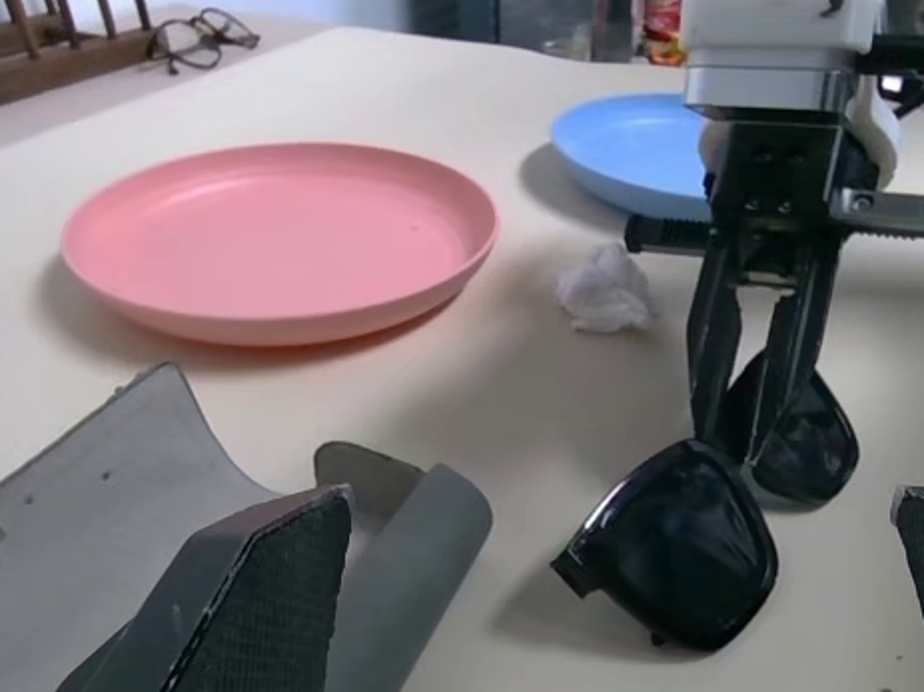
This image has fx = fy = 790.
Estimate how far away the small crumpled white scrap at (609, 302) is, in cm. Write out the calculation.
Real span ≈ 3.7 cm
Endpoints: (581, 261), (629, 330)
Span in pixels = √((629 - 581)² + (330 - 261)²) = 84 px
Depth = focal length · real span / span in pixels = 790 · 3.7 / 84 = 34.8 cm
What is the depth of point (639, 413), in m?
0.286
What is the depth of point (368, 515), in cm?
23.3
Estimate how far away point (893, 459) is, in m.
0.273
